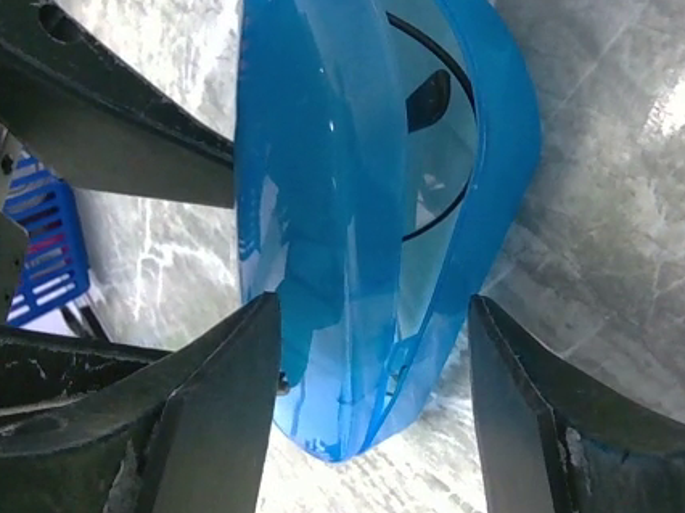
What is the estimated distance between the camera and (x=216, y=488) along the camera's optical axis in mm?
97

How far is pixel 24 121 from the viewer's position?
154 millimetres

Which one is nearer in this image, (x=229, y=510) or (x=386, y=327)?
(x=229, y=510)

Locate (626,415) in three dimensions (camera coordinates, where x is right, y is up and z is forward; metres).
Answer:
(0.035, -0.020, 0.075)

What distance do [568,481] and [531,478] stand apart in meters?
0.016

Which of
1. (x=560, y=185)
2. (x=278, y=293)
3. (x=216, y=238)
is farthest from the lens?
(x=216, y=238)

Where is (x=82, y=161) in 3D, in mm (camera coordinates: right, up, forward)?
(-69, 25, 173)

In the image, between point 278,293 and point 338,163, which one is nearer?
point 338,163

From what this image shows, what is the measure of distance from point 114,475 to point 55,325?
64.1 cm

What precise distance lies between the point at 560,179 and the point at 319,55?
0.056m

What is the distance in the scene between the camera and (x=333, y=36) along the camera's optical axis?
10.2 cm

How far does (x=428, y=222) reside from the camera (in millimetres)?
123

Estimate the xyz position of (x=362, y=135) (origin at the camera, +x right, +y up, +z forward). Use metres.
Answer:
(0.003, 0.020, 0.107)

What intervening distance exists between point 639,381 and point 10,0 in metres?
0.149

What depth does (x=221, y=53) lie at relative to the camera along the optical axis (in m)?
0.231

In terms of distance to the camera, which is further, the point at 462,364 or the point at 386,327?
the point at 462,364

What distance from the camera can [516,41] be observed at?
0.121 metres

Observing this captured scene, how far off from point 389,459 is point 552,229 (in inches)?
5.24

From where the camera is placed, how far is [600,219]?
120 mm

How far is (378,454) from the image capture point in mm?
241

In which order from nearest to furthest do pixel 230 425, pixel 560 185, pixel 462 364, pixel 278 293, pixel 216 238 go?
1. pixel 230 425
2. pixel 560 185
3. pixel 278 293
4. pixel 462 364
5. pixel 216 238

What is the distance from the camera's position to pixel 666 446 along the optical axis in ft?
0.207

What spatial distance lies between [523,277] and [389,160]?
0.052 meters
